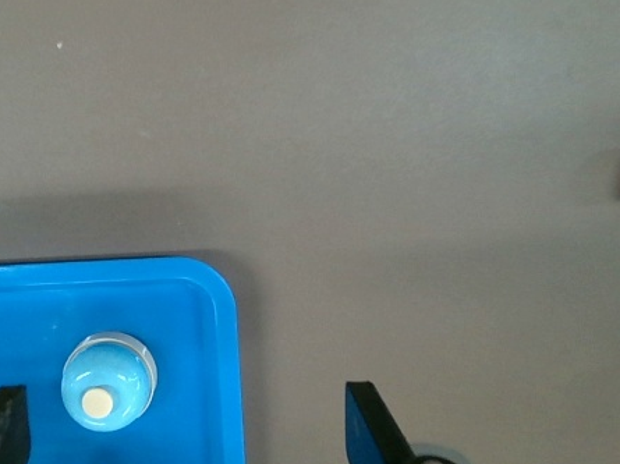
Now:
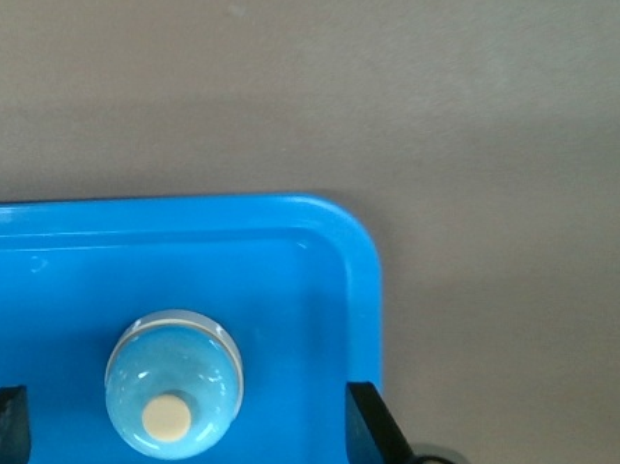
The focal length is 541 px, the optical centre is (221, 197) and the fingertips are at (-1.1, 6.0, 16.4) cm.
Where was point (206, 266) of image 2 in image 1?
[130, 302]
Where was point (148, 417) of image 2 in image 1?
[85, 402]
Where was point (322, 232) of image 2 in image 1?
[197, 282]
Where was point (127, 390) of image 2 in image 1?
[74, 385]
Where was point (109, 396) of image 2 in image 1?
[63, 389]
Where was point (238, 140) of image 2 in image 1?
[149, 217]
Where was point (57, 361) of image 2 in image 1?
[32, 367]
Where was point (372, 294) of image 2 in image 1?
[231, 322]
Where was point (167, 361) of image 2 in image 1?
[99, 366]
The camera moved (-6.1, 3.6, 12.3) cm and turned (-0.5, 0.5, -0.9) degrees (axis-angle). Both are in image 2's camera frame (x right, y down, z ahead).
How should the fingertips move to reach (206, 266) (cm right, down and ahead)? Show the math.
Same point in image 1: (130, 302)
Lens distortion: small
Corrected for the turn = (130, 302) rotated by (0.5, -0.5, 0.9) degrees = (124, 296)
Disparity in x = 124 - 206 = -82 px
Pixels from centre = 124 - 221 = -97 px
Depth = (focal length · move right - pixels from centre · move ahead) / disparity = (541 · (-6.1) - (-97) · 12.3) / (-82) = (-3300.1 - (-1193.1)) / (-82) = -2107 / (-82) = 25.7 cm
Right of the camera = (x - centre x) · depth / focal length = (206 - 221) · 25.7 / 541 = -0.7 cm
Down from the camera = (y - centre y) · depth / focal length = (266 - 197) · 25.7 / 541 = 3.3 cm
Offset = (right, down, depth) - fingertips = (-0.7, 3.3, 25.7) - (-1.1, 6.0, 16.4) = (0.4, -2.7, 9.3) cm
Would the fingertips close on that exact spot? no
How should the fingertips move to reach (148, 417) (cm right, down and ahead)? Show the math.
Same point in image 1: (85, 402)
Lens distortion: small
Corrected for the turn = (85, 402) rotated by (0.5, -0.5, 0.9) degrees = (77, 395)
Disparity in x = 77 - 148 = -71 px
Pixels from centre = 77 - 221 = -144 px
Depth = (focal length · move right - pixels from centre · move ahead) / disparity = (541 · (-6.1) - (-144) · 12.3) / (-71) = (-3300.1 - (-1771.2)) / (-71) = -1528.9 / (-71) = 21.5 cm
Right of the camera = (x - centre x) · depth / focal length = (148 - 221) · 21.5 / 541 = -2.9 cm
Down from the camera = (y - centre y) · depth / focal length = (417 - 197) · 21.5 / 541 = 8.7 cm
Offset = (right, down, depth) - fingertips = (-2.9, 8.7, 21.5) - (-1.1, 6.0, 16.4) = (-1.8, 2.7, 5.1) cm
Would the fingertips close on that exact spot? no
